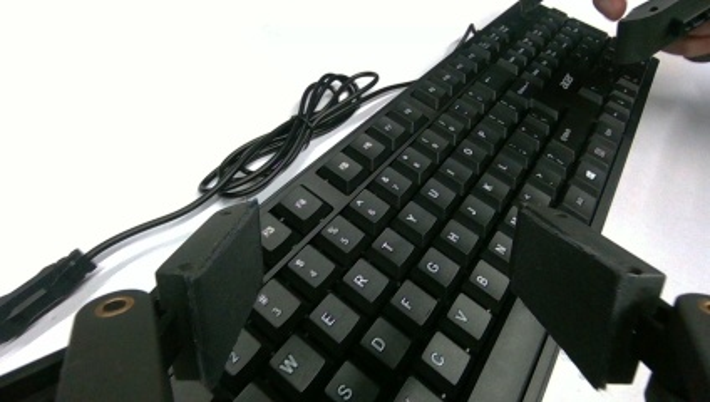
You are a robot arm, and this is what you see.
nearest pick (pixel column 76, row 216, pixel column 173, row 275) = pixel column 173, row 275
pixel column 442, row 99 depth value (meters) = 0.214
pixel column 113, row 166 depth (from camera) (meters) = 0.178
